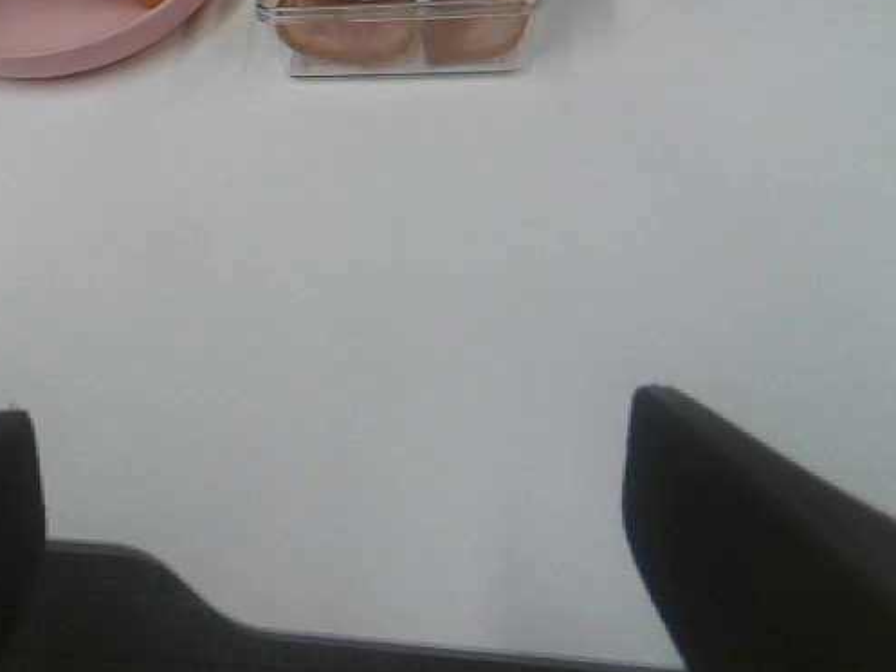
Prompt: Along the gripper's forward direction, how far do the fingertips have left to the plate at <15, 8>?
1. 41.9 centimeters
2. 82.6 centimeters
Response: 1

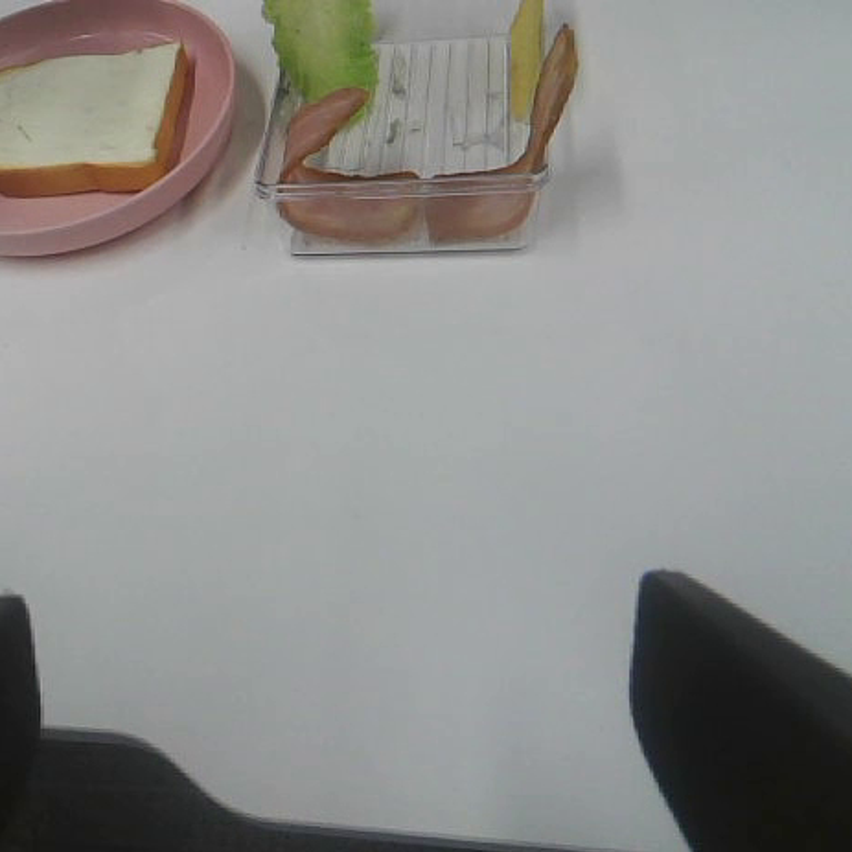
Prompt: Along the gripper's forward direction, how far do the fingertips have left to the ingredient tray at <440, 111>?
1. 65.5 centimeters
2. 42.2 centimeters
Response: 2

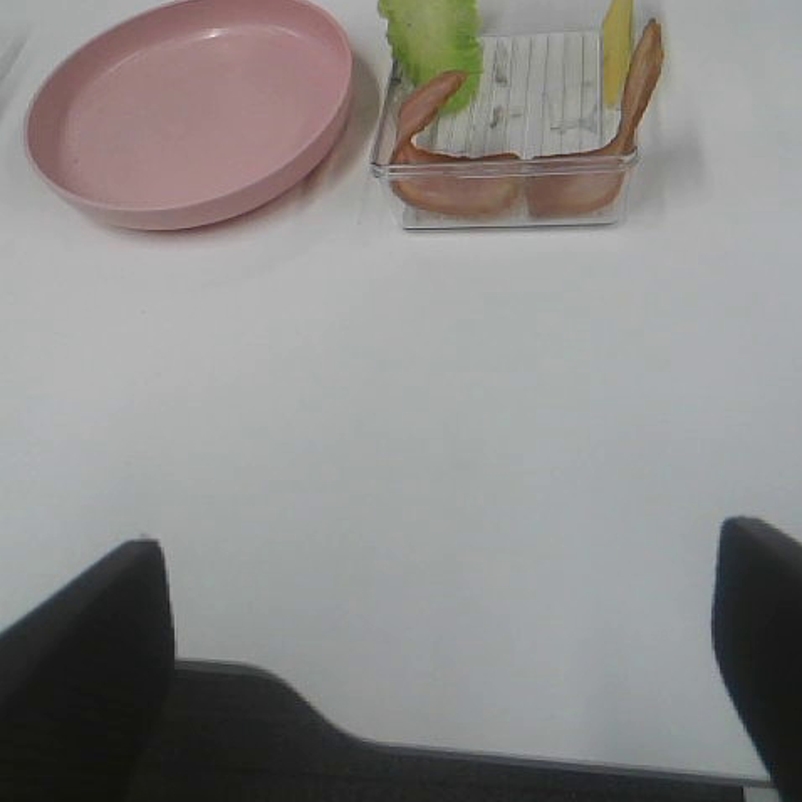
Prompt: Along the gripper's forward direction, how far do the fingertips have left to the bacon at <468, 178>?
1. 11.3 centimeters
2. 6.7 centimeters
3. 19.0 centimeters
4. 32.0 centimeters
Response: 4

